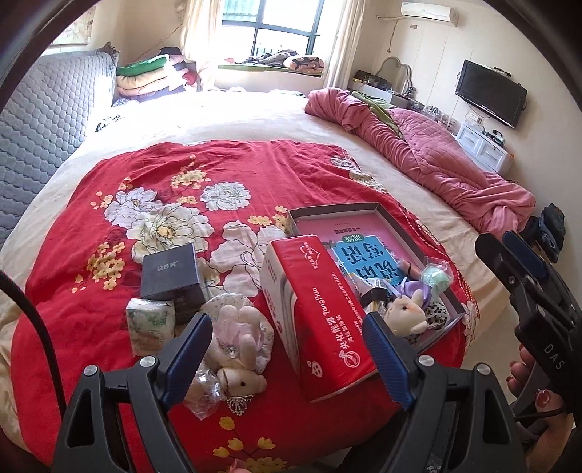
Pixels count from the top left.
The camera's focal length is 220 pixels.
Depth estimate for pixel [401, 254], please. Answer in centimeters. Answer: Estimated at 40 centimeters.
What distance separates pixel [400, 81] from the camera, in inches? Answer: 92 inches, roughly.
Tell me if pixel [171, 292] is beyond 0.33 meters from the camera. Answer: No.
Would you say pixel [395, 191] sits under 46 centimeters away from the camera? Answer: No.
